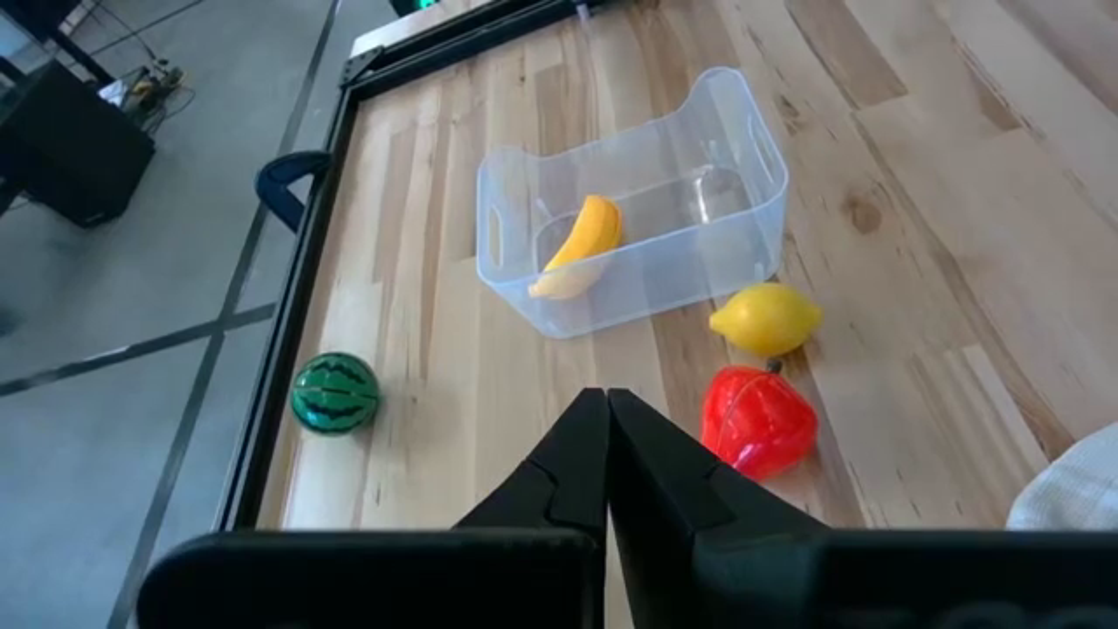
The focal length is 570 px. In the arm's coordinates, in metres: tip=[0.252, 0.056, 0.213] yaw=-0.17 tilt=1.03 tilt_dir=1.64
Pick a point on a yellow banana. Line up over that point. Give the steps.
Yellow banana: at (596, 233)
Going straight down, the gripper lands at: (754, 610)
Gap right in the picture ≈ -0.060 m
Gap up in the picture ≈ 0.243 m
Picture right, in the arm's axes = (cos(yaw), sin(yaw)) = (cos(-0.17), sin(-0.17)) = (0.986, -0.169)
Picture up, in the arm's axes = (-sin(yaw), cos(yaw)) = (0.169, 0.986)
Move = gap right × picture right + gap up × picture up = -0.060 × (0.986, -0.169) + 0.243 × (0.169, 0.986) = (-0.018, 0.250) m
Goal = tip + move = (0.252, 0.056) + (-0.018, 0.250) = (0.234, 0.306) m
Length of the move = √((-0.018)² + 0.250²) = 0.251 m
Already lined up (within 0.02 m)? 0.251 ≥ 0.02, so no
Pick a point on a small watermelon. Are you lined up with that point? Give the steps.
Small watermelon: at (336, 392)
Going straight down, the gripper lands at: (754, 610)
Gap right in the picture ≈ -0.255 m
Gap up in the picture ≈ 0.147 m
Picture right, in the arm's axes = (cos(yaw), sin(yaw)) = (cos(-0.17), sin(-0.17)) = (0.986, -0.169)
Picture up, in the arm's axes = (-sin(yaw), cos(yaw)) = (0.169, 0.986)
Move = gap right × picture right + gap up × picture up = -0.255 × (0.986, -0.169) + 0.147 × (0.169, 0.986) = (-0.227, 0.188) m
Goal = tip + move = (0.252, 0.056) + (-0.227, 0.188) = (0.025, 0.244) m
Length of the move = √((-0.227)² + 0.188²) = 0.295 m
Lined up (within 0.02 m)? 0.295 ≥ 0.02, so no
